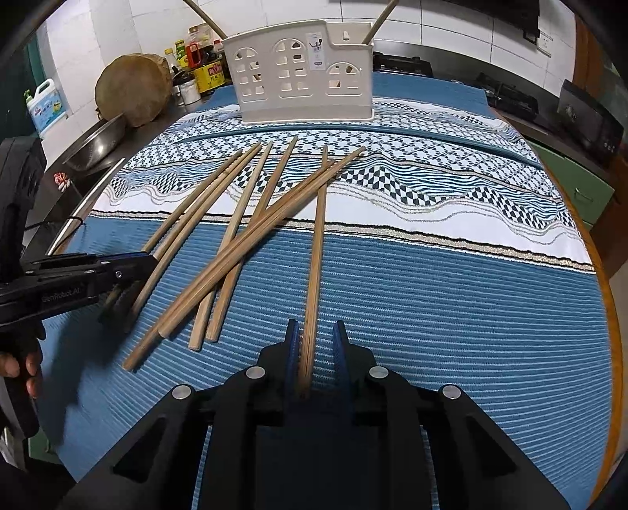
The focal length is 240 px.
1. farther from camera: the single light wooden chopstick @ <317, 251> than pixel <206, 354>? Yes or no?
Yes.
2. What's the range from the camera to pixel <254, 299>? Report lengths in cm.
About 14.7 centimetres.
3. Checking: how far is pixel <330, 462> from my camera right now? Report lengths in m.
About 0.090 metres.
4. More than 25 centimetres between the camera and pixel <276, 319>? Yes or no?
No.
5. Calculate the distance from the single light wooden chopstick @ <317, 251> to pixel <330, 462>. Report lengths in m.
About 0.127 metres.
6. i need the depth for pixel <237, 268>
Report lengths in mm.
About 157 millimetres.
